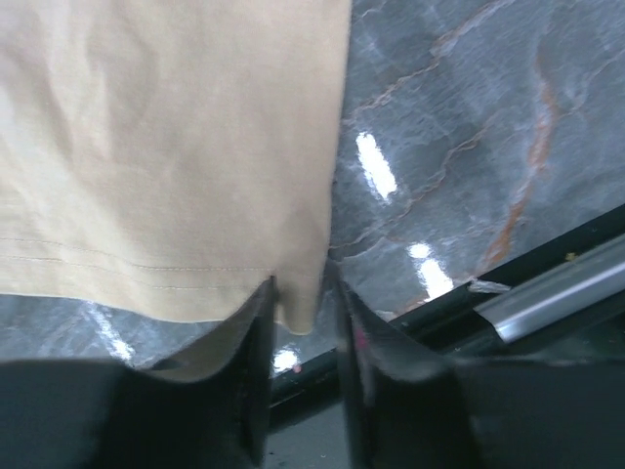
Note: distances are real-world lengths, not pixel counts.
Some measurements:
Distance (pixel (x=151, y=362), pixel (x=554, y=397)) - 6.4 inches
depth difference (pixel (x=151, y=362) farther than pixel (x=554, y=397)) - 5.1 inches
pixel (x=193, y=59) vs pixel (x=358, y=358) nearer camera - pixel (x=358, y=358)
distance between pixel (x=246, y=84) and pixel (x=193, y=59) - 0.8 inches
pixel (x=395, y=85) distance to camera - 5.4 inches
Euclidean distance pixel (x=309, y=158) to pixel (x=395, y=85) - 1.6 inches
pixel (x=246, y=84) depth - 5.4 inches
